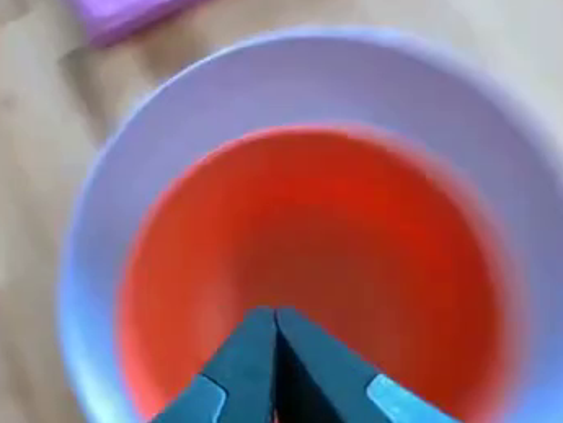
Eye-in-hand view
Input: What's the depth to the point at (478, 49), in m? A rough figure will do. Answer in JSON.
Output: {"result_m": 0.31}
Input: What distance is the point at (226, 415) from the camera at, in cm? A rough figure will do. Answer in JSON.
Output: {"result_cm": 6}
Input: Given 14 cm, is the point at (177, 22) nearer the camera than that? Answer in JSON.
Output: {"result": false}
